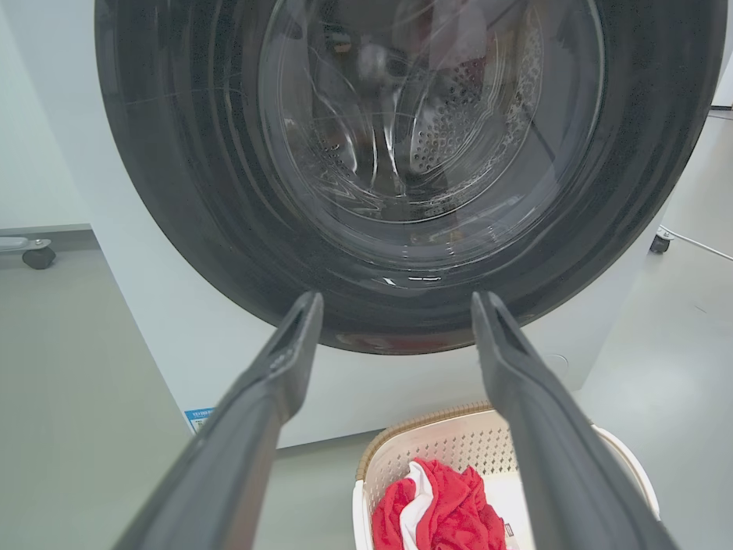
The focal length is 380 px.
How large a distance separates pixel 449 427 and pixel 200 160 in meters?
0.39

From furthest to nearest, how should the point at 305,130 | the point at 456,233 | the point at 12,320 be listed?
the point at 12,320
the point at 456,233
the point at 305,130

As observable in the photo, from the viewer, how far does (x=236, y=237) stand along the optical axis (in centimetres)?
33.8

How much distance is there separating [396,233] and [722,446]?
27.95 inches

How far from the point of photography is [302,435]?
1.807 feet

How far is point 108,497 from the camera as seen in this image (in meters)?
0.52

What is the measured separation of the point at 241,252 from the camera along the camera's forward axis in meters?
0.34

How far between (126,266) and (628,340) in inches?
37.11

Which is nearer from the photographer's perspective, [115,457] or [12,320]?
[115,457]

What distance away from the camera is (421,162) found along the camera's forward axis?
1.269 feet

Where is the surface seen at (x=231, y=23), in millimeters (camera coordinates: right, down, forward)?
(-86, -161, 253)

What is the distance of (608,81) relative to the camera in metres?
0.32

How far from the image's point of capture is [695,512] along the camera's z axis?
0.50m

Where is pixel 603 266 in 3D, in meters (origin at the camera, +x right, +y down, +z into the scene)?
(0.258, -0.010, 0.394)

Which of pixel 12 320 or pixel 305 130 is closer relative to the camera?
pixel 305 130

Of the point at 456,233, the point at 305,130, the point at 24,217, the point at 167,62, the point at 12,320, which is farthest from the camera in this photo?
the point at 24,217

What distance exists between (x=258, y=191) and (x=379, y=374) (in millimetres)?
276

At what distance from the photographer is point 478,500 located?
0.44m

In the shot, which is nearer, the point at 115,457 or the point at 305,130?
the point at 305,130

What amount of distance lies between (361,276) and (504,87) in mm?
225

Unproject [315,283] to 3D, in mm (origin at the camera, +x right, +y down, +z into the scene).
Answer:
(-48, 9, 379)

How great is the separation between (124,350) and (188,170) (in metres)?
0.60

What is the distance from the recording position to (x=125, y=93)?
0.857 ft
